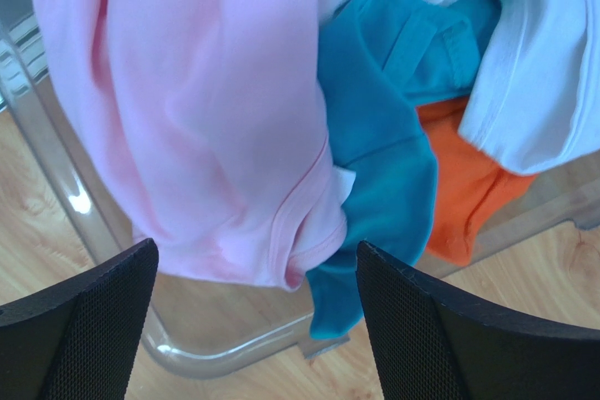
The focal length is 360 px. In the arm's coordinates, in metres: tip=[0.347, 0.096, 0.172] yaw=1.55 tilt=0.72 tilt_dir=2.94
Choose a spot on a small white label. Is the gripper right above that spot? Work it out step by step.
Small white label: pixel (345, 175)
Going straight down, the gripper lands at: (228, 194)
Error right in the image: about 0.048 m
Error up in the image: about 0.028 m
Image right, in the arm's axes = (cos(yaw), sin(yaw)) = (cos(1.55), sin(1.55)) = (0.021, 1.000)
Image up, in the arm's axes = (-sin(yaw), cos(yaw)) = (-1.000, 0.021)
Move = error right * image right + error up * image up = 0.048 * (0.021, 1.000) + 0.028 * (-1.000, 0.021) = (-0.027, 0.049) m
New position = tip + move = (0.347, 0.096) + (-0.027, 0.049) = (0.320, 0.145) m
Distance to move = sqrt((-0.027)^2 + 0.049^2) = 0.056 m
Lined up (within 0.02 m)? 0.056 >= 0.02, so no
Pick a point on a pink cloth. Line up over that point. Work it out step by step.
Pink cloth: pixel (184, 75)
Going straight down, the gripper lands at: (228, 194)
Error right in the image: about -0.027 m
Error up in the image: about 0.071 m
Image right, in the arm's axes = (cos(yaw), sin(yaw)) = (cos(1.55), sin(1.55)) = (0.021, 1.000)
Image up, in the arm's axes = (-sin(yaw), cos(yaw)) = (-1.000, 0.021)
Move = error right * image right + error up * image up = -0.027 * (0.021, 1.000) + 0.071 * (-1.000, 0.021) = (-0.072, -0.026) m
New position = tip + move = (0.347, 0.096) + (-0.072, -0.026) = (0.275, 0.070) m
Distance to move = sqrt((-0.072)^2 + (-0.026)^2) = 0.077 m
Lined up before the move (within 0.02 m)? 0.077 >= 0.02, so no
